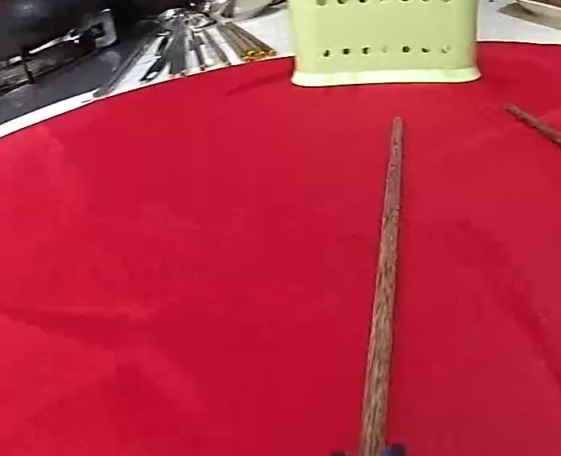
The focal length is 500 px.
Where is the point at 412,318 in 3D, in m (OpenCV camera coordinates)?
(0.044, 0.030, 0.164)

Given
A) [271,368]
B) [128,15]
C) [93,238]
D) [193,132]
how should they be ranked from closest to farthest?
1. [271,368]
2. [93,238]
3. [193,132]
4. [128,15]

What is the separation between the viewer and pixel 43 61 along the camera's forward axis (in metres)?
0.595

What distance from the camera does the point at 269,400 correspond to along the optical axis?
0.481 ft

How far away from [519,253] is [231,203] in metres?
0.134

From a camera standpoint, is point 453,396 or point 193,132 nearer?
point 453,396

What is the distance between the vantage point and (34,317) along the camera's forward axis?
0.203 m

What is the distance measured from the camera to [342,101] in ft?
1.101

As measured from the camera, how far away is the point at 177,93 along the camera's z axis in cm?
41.2

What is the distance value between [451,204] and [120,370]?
0.154m

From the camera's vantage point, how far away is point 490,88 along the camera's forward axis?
13.19 inches

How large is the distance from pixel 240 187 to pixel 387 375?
139 mm

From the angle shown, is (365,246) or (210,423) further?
(365,246)

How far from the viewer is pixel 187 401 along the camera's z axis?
152mm

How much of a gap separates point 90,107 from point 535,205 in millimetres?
386

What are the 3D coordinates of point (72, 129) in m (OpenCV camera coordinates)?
(-0.176, -0.090, 0.398)

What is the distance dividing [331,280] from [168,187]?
12.5 centimetres

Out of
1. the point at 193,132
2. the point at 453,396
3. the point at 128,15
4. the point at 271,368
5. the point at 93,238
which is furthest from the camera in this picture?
the point at 128,15

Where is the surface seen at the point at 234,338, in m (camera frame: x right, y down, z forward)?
(-0.016, 0.037, 0.171)

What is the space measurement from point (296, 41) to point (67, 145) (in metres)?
0.188

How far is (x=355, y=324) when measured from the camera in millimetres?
166

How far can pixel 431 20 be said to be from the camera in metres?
0.331

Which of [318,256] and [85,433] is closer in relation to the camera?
[85,433]
